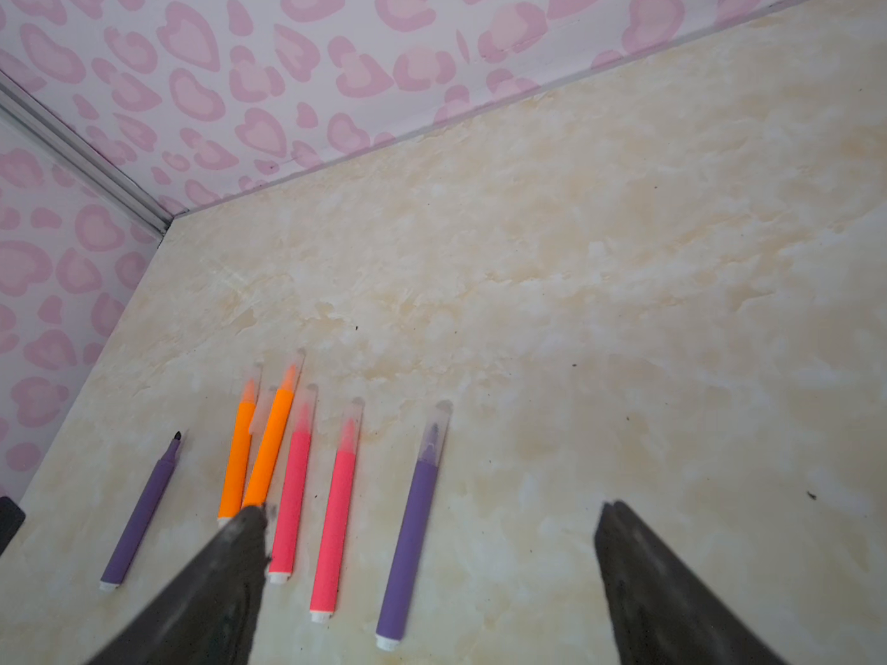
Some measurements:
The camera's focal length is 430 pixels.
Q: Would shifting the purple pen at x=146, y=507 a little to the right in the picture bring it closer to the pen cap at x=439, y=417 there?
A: yes
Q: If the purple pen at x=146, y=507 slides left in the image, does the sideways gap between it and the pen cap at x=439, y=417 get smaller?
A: no
